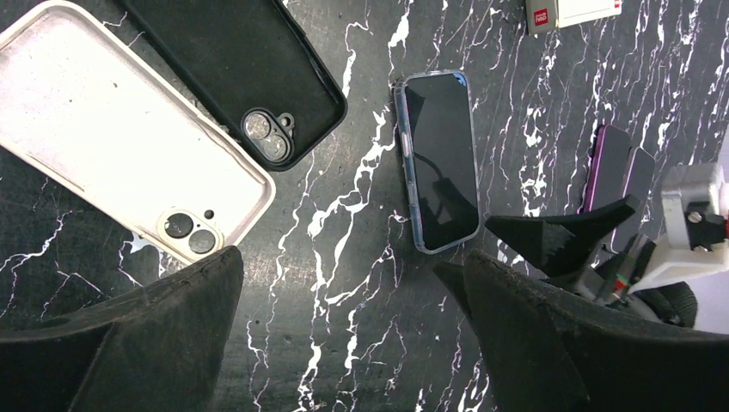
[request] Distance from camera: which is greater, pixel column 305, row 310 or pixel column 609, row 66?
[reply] Pixel column 609, row 66.
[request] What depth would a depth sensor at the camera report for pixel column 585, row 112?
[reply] 42.9 centimeters.
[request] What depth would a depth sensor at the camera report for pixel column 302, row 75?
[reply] 24.7 centimeters.
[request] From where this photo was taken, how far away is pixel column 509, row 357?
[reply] 10.3 centimeters.
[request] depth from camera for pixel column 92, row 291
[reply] 21.0 centimeters.
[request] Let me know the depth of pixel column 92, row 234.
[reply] 20.6 centimeters.
